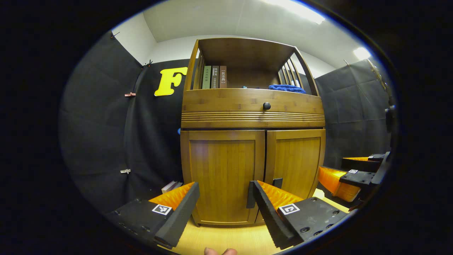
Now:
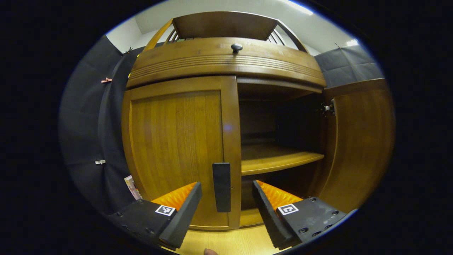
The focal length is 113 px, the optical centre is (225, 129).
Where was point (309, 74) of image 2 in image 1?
[313, 120]
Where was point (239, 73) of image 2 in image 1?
[267, 127]
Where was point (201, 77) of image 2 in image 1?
[242, 129]
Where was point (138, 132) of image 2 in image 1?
[197, 162]
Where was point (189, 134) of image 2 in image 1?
[235, 165]
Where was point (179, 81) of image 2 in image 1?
[229, 132]
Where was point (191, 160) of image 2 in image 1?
[234, 179]
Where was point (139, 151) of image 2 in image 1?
[196, 174]
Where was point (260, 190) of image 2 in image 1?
on the gripper
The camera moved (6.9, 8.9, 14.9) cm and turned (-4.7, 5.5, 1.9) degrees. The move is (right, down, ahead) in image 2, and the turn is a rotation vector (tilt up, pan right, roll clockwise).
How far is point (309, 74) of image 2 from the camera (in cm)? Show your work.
Match in image 1: (313, 120)
Lens distortion: too large to triangulate
Depth by eye ≈ 20.5 cm
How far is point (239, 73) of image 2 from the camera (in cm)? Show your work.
Match in image 1: (267, 127)
Lens distortion: too large to triangulate
Depth by eye ≈ 20.2 cm
